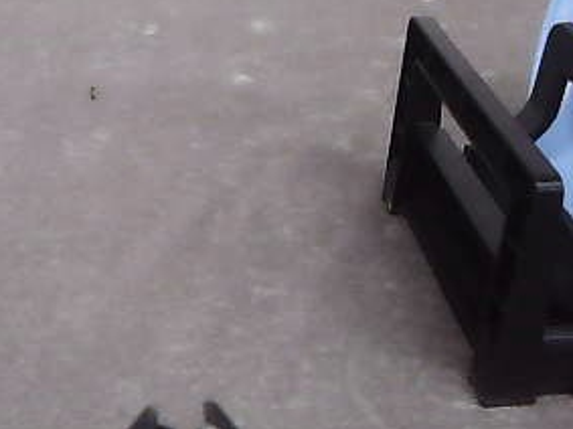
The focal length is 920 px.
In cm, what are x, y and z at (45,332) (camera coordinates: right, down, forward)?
(-8.2, 4.0, 30.5)

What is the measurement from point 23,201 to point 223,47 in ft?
0.60

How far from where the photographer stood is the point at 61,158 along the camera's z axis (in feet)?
1.32

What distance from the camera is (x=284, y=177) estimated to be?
399 millimetres

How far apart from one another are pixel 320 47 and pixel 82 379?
0.932ft

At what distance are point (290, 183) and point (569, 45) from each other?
12.1 centimetres

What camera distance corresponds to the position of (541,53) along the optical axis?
0.36 meters

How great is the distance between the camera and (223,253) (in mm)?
349

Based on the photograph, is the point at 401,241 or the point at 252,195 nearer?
the point at 401,241

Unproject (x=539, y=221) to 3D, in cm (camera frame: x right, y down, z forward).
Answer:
(6.8, 0.2, 25.8)

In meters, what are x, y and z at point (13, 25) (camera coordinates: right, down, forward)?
(-0.161, -0.112, 0.529)

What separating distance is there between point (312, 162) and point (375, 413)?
5.91 inches

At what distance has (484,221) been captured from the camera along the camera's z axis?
0.30 m

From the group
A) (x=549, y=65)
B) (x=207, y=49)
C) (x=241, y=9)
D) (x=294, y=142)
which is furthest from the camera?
(x=241, y=9)

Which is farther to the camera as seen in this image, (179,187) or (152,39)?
(152,39)

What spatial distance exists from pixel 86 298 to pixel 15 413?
2.30 inches

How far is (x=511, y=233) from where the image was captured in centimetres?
26.9

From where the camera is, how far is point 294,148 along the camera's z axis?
1.375 feet

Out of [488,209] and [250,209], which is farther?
[250,209]

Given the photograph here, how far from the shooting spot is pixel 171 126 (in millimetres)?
433

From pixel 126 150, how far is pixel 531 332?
205 mm

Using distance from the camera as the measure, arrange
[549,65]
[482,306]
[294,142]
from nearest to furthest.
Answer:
[482,306] < [549,65] < [294,142]

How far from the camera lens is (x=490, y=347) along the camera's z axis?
284 millimetres
